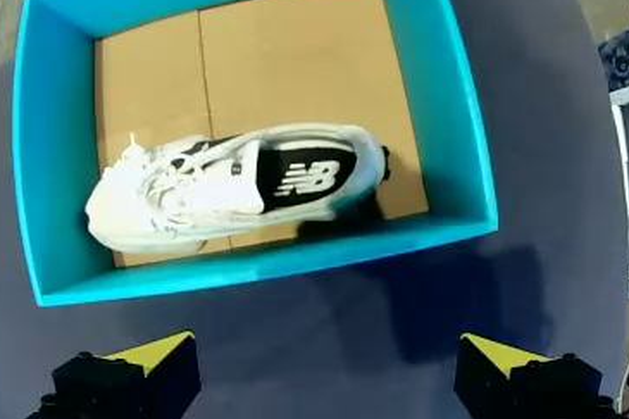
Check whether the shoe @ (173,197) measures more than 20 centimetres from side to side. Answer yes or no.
No
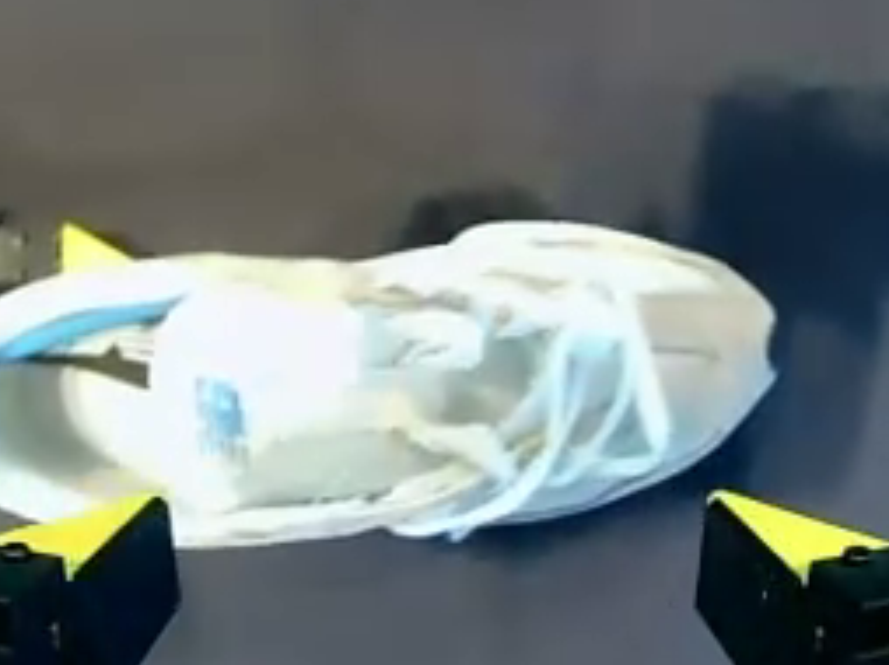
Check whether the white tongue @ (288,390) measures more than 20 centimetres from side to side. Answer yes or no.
No
